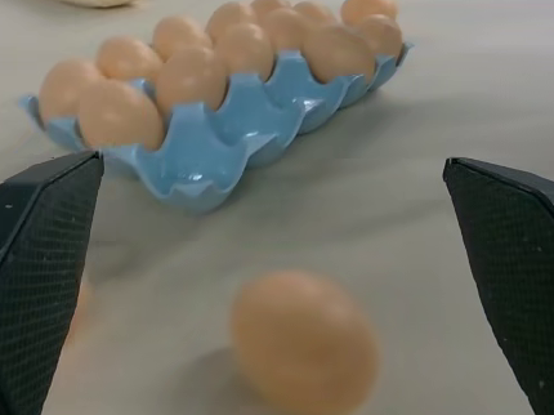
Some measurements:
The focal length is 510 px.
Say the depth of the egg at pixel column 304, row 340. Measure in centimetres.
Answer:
14.2 centimetres or so.
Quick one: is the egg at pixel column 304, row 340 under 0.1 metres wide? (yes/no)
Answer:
yes
